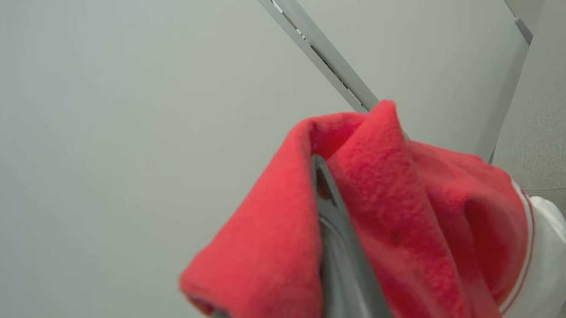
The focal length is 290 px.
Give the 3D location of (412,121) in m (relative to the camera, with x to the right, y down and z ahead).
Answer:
(0.357, -0.103, 0.793)

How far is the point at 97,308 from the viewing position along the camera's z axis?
410mm

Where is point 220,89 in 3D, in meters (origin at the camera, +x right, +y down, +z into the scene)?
(-0.120, -0.136, 0.576)

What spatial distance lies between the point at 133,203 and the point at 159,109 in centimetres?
16.4

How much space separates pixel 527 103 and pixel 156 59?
2.319 feet

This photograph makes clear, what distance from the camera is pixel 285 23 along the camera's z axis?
66.2 cm

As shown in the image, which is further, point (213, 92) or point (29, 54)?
point (213, 92)

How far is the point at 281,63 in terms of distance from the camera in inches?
25.60

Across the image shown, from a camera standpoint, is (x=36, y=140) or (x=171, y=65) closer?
(x=36, y=140)

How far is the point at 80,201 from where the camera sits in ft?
1.408

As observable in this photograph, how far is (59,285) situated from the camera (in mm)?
395

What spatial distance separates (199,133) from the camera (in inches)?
21.19

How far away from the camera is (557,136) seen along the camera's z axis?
1.501 ft

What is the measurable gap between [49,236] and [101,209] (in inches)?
2.84

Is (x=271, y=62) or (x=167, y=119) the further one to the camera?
(x=271, y=62)

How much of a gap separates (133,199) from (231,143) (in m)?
0.195

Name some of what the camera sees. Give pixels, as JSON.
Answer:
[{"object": "red garment", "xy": [418, 228]}]

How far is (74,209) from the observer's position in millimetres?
423
